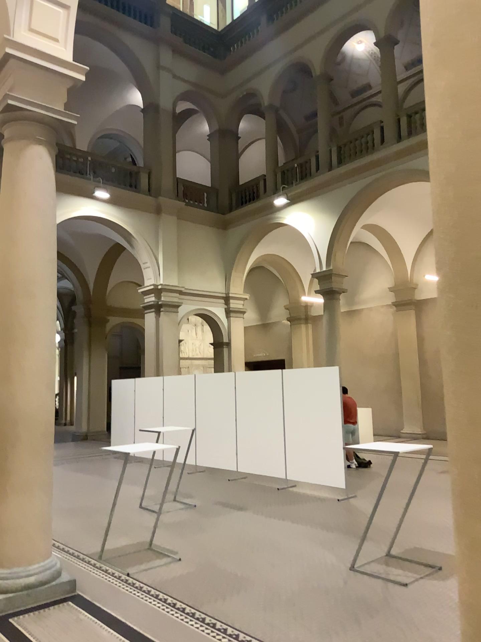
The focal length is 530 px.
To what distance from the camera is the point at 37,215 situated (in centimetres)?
481

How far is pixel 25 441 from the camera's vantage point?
14.6 feet

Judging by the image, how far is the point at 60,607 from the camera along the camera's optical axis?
13.3 feet

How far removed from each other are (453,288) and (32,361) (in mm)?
3909

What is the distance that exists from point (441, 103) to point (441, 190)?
265 mm

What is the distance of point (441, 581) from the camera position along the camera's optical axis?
4.41m

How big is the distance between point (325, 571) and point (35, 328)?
3315 mm

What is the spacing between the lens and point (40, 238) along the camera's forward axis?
480cm

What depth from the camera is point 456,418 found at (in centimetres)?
146

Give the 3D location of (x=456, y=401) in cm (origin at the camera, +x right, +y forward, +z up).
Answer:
(59, 146, -24)

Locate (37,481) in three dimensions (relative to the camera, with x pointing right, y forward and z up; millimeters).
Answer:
(-1707, 4504, -1414)

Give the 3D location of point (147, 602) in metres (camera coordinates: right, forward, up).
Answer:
(-0.71, 4.10, -2.21)

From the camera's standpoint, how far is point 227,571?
184 inches

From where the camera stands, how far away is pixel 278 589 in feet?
14.2

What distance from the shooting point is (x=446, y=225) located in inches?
60.9
